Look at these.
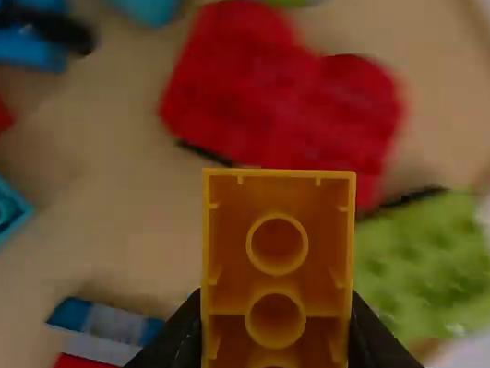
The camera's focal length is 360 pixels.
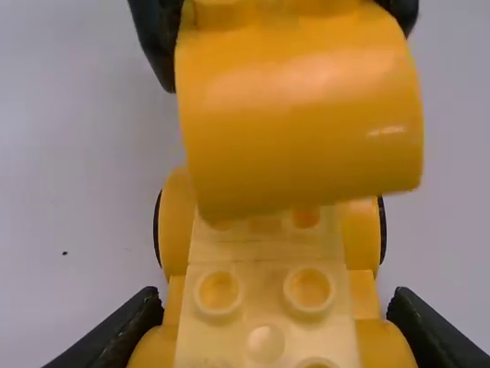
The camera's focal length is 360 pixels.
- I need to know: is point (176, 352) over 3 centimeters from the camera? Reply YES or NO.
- YES.
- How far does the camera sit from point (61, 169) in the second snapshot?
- It's 14.7 centimeters away.
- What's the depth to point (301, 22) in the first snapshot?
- Somewhere near 16.1 centimeters.
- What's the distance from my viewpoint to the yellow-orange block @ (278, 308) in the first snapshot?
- Somewhere near 8.4 centimeters.
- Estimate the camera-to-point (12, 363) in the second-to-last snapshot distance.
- Looks like 15.7 centimeters.
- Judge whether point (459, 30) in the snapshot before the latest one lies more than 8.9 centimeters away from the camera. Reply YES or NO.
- YES.
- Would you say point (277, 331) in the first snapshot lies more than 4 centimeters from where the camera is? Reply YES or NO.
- YES.
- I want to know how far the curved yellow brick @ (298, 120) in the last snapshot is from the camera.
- Close to 5.1 centimeters.
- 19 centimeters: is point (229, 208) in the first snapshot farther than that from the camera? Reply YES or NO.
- NO.
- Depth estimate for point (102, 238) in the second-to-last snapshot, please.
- Looks like 15.8 centimeters.
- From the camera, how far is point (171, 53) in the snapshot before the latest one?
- Looks like 15.5 centimeters.
